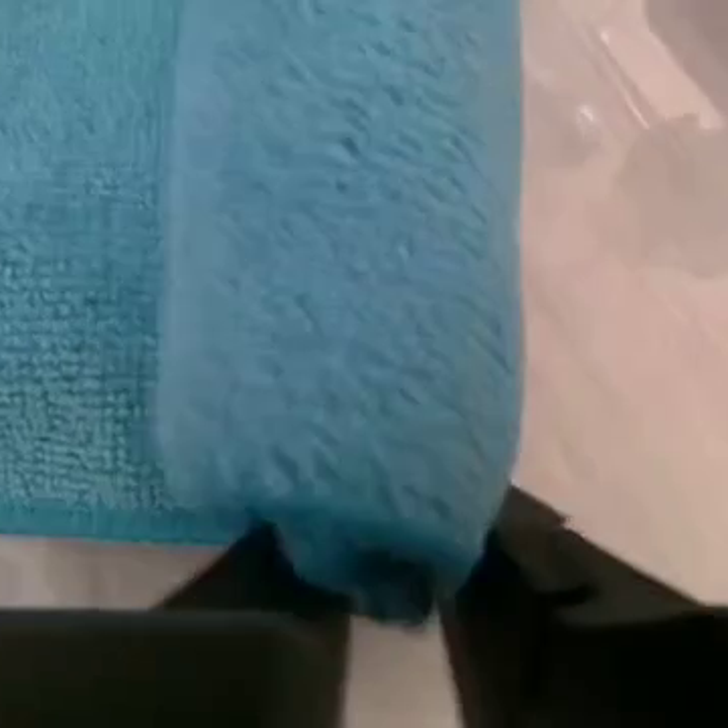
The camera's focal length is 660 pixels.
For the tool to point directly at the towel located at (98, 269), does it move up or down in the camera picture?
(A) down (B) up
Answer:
B
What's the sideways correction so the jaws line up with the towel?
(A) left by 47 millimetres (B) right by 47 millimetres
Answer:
A
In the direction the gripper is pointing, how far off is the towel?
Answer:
5 millimetres.
